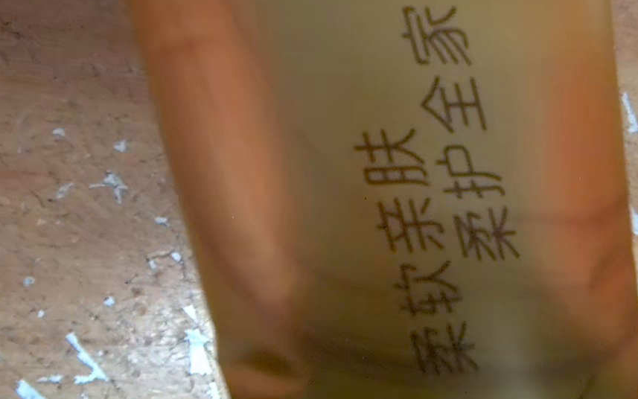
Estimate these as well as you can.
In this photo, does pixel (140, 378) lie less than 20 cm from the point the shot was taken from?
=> Yes
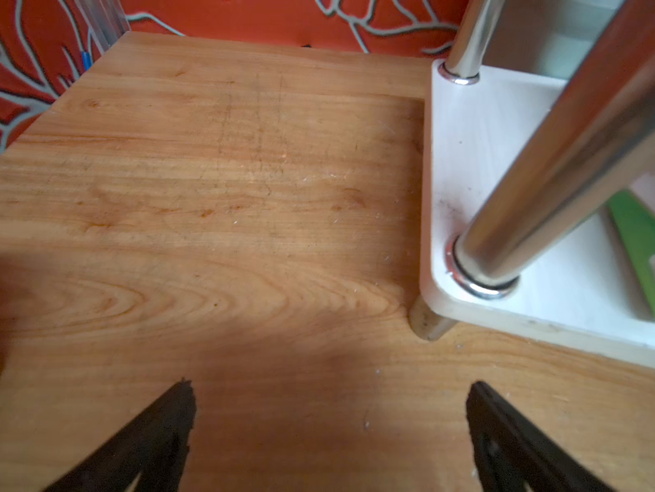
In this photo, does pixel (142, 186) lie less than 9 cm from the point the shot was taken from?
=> No
